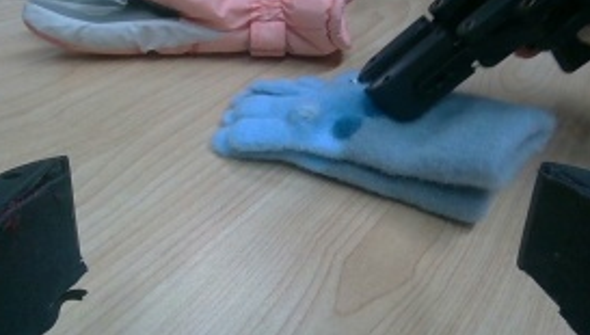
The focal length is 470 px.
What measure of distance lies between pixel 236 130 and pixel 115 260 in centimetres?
8.2

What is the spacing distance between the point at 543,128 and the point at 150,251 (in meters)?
0.16

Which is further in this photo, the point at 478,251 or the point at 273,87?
the point at 273,87

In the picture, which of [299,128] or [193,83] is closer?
[299,128]

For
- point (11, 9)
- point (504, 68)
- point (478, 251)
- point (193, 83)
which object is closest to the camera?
point (478, 251)

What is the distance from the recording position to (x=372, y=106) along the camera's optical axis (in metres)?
0.21

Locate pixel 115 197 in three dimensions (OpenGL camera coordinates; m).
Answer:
(-0.075, -0.013, -0.189)

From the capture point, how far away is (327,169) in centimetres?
20.7

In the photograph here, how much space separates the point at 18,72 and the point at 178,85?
10.1 cm

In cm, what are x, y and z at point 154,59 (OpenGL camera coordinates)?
(-9.2, 7.0, -29.8)

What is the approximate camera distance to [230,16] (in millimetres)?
282

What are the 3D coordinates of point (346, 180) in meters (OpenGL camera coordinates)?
(0.022, -0.006, -0.206)

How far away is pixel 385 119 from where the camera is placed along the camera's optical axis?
0.681 ft

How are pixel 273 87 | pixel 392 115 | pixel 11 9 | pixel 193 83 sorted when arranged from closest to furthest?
pixel 392 115
pixel 273 87
pixel 193 83
pixel 11 9

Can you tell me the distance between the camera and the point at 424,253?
18.0 centimetres

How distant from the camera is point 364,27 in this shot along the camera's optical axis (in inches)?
14.60

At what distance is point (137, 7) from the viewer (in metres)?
0.29

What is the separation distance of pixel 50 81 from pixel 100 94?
0.04 metres

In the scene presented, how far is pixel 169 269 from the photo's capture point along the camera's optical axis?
6.39 inches

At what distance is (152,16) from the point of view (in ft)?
0.93

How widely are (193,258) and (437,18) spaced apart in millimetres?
150

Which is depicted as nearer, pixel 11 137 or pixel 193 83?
pixel 11 137

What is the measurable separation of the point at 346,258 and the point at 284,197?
0.04m
